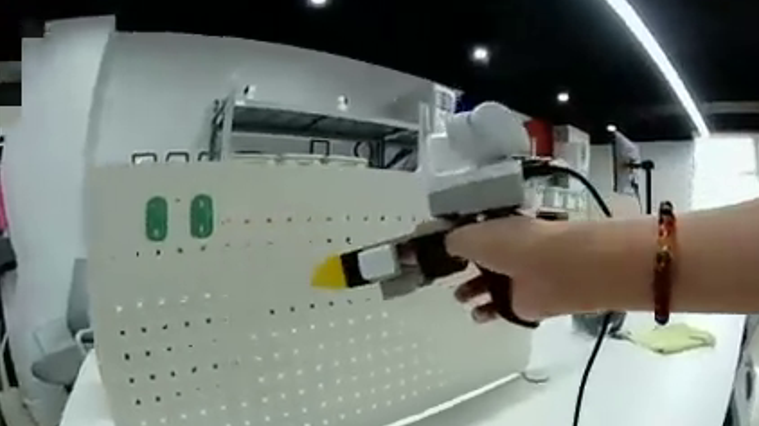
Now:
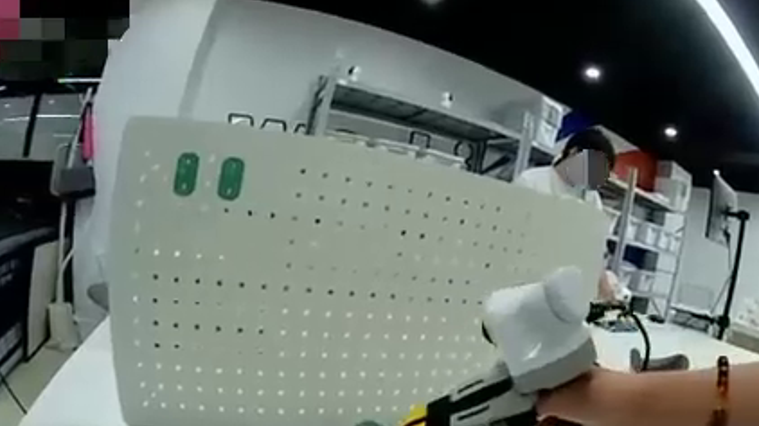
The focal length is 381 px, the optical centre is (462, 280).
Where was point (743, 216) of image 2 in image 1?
[648, 165]
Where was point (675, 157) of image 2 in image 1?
[570, 120]
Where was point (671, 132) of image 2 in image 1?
[563, 97]
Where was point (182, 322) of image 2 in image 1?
[178, 369]
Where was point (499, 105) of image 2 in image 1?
[392, 100]
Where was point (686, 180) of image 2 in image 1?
[584, 141]
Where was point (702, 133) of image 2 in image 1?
[594, 94]
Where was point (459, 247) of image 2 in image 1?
hidden
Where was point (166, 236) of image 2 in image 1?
[147, 286]
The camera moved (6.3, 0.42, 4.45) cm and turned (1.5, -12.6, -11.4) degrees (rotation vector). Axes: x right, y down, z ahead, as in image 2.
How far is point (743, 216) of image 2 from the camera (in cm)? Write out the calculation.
In image 1: (648, 165)
Lens distortion: too large to triangulate
Estimated depth ≈ 171.3 cm
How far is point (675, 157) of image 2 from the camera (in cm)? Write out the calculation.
In image 1: (570, 120)
Lens distortion: too large to triangulate
Estimated depth ≈ 474.6 cm
